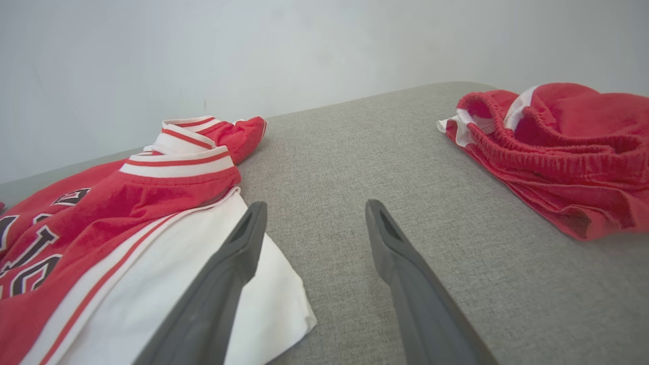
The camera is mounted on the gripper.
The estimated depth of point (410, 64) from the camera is 51.3 cm.
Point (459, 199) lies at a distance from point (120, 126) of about 63.5 cm.
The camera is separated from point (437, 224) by 16.2 cm.
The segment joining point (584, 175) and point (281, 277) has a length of 18.7 cm.
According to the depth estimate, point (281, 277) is 14.5 cm from the camera.
